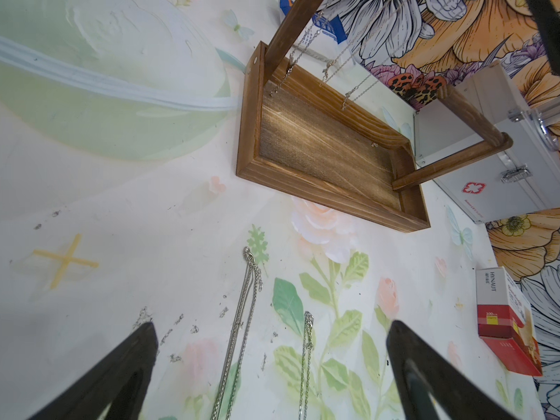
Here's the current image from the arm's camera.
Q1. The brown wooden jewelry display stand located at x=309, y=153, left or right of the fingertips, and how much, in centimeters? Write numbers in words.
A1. four centimetres right

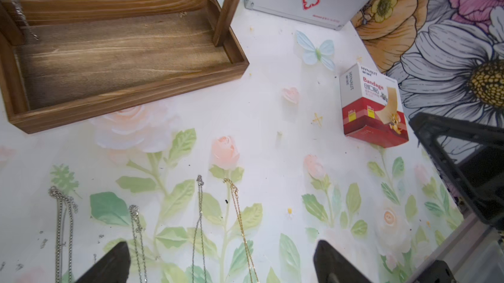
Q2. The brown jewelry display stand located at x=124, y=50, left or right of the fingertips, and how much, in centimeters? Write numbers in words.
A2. fifteen centimetres left

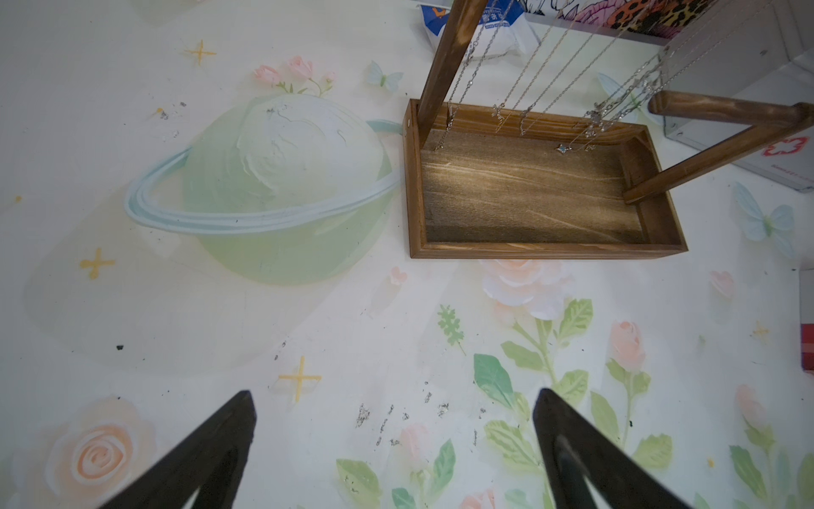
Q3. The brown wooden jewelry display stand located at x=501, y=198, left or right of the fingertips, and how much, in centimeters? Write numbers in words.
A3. twelve centimetres right

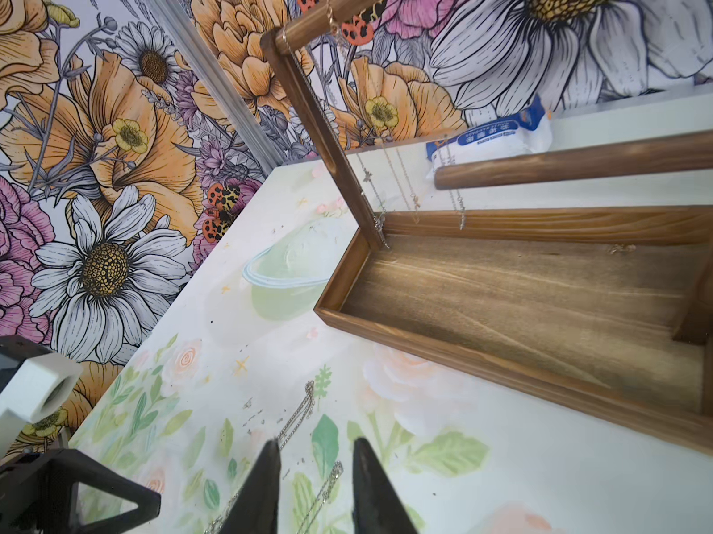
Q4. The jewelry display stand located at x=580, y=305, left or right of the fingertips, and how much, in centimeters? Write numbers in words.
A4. twenty-two centimetres right

